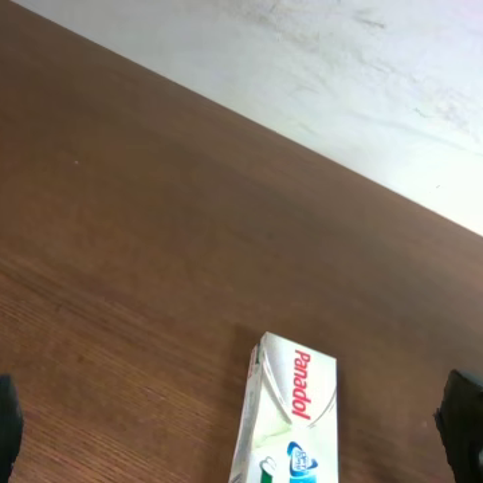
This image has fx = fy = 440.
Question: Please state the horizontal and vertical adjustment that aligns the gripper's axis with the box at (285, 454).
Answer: right 0.026 m, down 0.123 m

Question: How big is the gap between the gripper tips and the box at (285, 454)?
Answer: 0.150 m

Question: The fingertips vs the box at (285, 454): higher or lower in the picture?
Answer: higher

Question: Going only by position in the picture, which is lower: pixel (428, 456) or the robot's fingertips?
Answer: pixel (428, 456)

